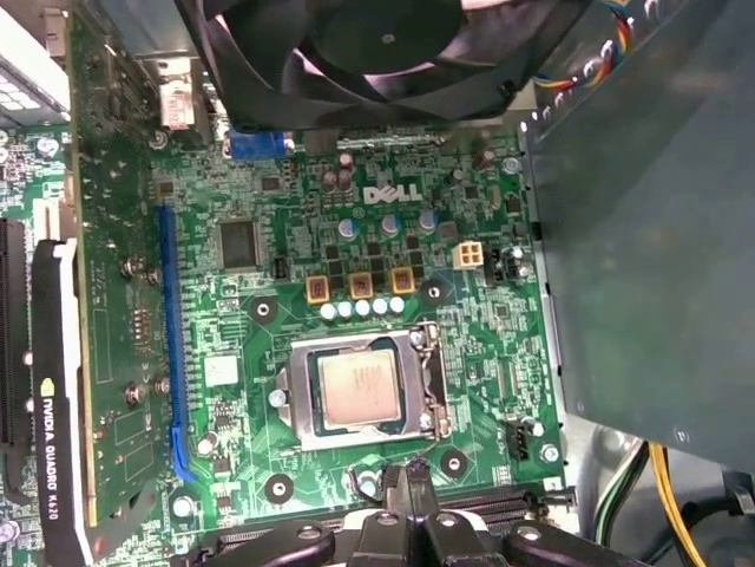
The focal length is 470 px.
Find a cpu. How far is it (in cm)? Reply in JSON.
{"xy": [358, 390], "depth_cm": 19.7}
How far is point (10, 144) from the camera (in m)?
0.198
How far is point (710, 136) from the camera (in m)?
0.125
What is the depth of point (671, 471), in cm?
22.4
